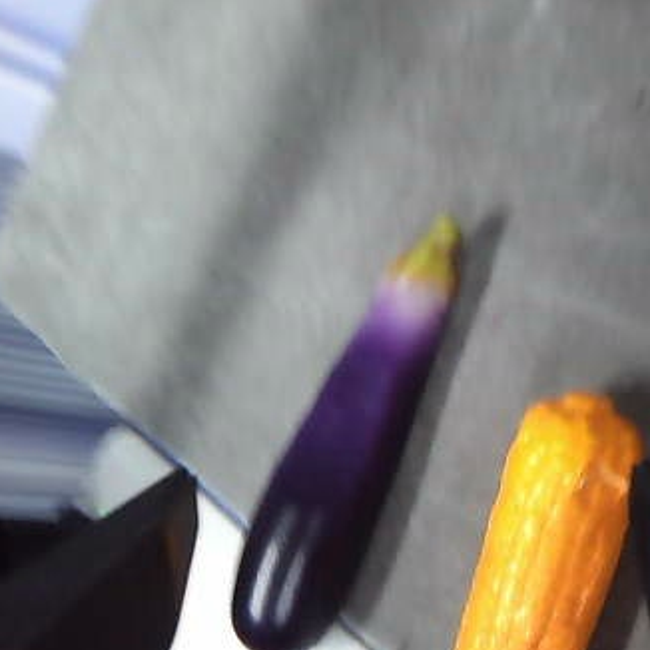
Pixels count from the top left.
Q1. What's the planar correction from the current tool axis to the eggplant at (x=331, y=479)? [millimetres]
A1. 34 mm left, 144 mm down

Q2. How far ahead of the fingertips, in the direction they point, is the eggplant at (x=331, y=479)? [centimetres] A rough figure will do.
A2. 22 cm

